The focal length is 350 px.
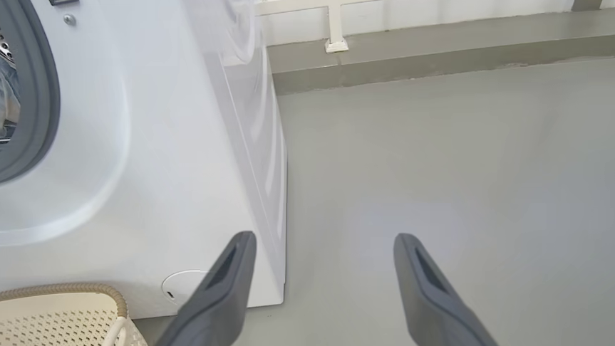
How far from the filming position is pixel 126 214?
365 millimetres

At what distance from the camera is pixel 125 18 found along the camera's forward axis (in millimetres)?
246

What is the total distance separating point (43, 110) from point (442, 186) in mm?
595

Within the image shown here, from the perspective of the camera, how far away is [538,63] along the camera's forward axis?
959 millimetres

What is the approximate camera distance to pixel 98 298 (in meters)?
0.430

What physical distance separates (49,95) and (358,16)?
92.2cm

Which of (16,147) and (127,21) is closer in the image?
(127,21)

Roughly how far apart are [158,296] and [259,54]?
1.227 ft

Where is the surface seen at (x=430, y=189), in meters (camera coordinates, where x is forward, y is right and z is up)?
(0.646, 0.228, -0.030)

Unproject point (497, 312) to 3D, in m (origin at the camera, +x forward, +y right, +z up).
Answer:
(0.449, 0.252, -0.185)

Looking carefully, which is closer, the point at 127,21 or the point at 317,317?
the point at 127,21

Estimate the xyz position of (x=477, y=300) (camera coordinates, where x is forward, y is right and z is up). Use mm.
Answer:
(465, 233, -175)

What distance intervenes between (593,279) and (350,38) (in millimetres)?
878

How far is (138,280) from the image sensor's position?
0.438 m

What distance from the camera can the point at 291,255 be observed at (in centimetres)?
56.8

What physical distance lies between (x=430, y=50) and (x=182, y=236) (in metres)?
0.852

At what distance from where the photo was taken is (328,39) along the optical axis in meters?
1.042

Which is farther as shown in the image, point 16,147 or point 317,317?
point 317,317

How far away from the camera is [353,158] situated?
2.439 feet

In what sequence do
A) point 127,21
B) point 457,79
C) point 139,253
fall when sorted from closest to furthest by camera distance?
1. point 127,21
2. point 139,253
3. point 457,79

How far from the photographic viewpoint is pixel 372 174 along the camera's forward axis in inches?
27.58

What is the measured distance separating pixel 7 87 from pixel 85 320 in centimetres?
31.5

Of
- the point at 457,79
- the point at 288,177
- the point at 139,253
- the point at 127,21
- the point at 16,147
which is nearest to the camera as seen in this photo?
the point at 127,21
